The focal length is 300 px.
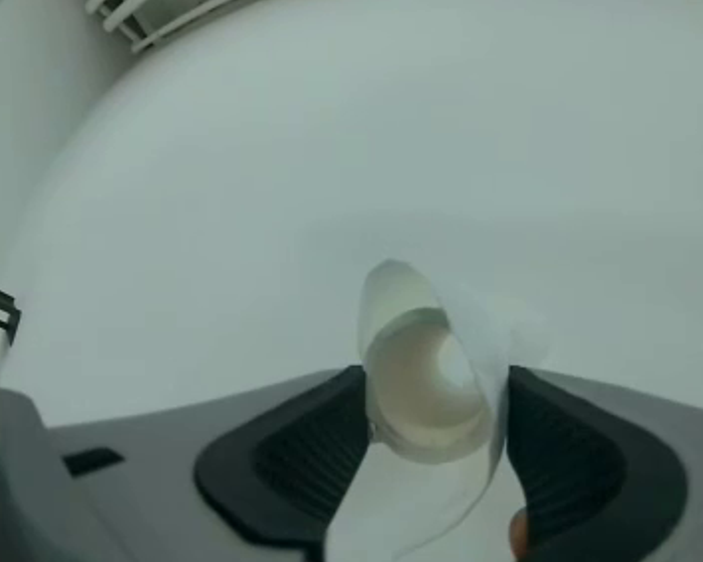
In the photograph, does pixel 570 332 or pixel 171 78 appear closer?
pixel 570 332

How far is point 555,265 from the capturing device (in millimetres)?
200

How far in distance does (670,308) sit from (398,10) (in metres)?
0.744

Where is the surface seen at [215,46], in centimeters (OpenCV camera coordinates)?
(-55.1, -81.3, 89.9)

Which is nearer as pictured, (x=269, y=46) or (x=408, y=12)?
(x=408, y=12)

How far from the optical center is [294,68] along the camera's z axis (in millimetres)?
525

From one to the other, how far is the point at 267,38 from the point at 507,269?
91.6 cm

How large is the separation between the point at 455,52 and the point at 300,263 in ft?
1.284

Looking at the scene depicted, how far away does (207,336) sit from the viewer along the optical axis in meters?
0.321

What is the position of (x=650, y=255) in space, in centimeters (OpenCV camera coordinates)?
(23.5, -1.1, 16.4)

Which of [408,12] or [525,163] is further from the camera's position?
[408,12]

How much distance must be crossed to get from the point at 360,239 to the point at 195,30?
179.1 cm

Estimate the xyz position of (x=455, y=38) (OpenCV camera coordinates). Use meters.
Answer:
(0.155, -0.404, 0.378)

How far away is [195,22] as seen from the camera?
1.264 metres

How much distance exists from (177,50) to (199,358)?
162.4 centimetres

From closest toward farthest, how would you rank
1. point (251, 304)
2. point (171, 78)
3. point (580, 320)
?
point (580, 320) → point (251, 304) → point (171, 78)

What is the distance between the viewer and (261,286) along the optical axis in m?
0.315

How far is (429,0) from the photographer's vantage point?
18.98 inches

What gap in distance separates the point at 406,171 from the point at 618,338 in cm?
25.1

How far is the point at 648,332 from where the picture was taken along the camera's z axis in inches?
5.95

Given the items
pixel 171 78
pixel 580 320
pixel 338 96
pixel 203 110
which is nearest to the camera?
pixel 580 320

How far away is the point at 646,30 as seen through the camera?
0.227 meters

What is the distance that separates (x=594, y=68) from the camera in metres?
0.245
